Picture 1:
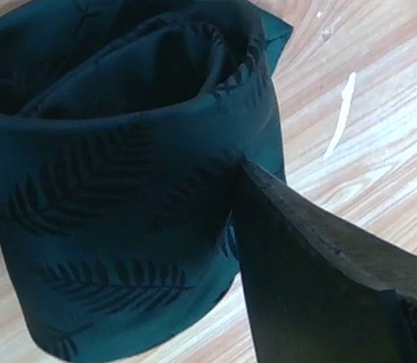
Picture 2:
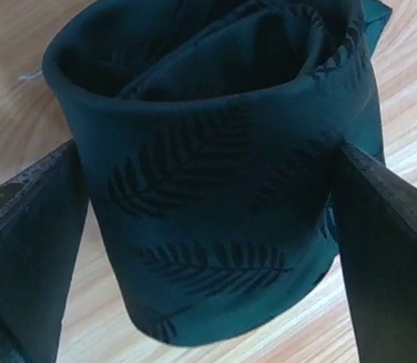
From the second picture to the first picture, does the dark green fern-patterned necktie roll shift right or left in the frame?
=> left
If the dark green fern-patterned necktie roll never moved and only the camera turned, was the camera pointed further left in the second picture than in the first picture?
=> yes
